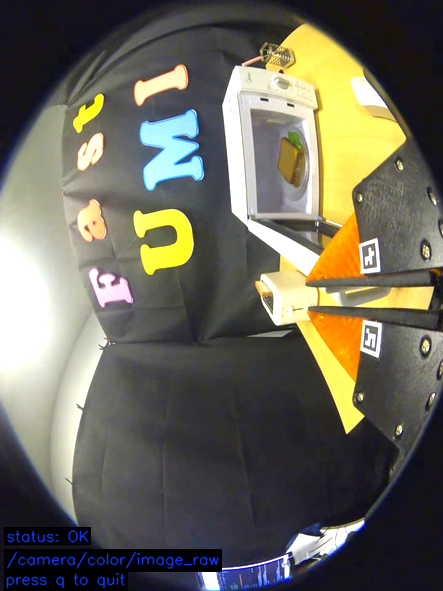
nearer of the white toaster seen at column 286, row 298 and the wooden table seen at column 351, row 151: The wooden table
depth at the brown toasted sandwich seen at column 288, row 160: 416 millimetres
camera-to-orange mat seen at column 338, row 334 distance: 94 millimetres
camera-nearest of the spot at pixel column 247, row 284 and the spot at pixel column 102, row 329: The spot at pixel column 247, row 284
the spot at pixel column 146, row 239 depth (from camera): 875 millimetres
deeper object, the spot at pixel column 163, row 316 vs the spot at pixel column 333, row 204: The spot at pixel column 163, row 316
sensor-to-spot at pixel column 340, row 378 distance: 441 millimetres
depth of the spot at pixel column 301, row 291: 559 millimetres
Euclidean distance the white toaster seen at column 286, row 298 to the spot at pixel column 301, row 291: 63 millimetres
